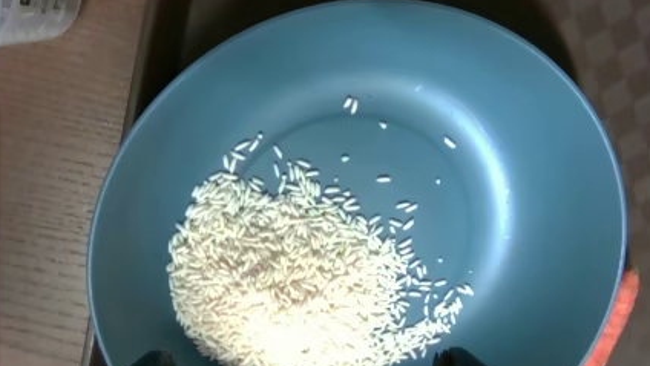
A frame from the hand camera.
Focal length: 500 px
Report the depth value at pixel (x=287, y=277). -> 0.223m
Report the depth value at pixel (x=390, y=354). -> 0.247m
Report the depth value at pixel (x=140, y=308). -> 0.202m
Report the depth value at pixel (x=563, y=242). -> 0.214m
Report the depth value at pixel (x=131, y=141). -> 0.161m
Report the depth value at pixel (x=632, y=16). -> 0.221m
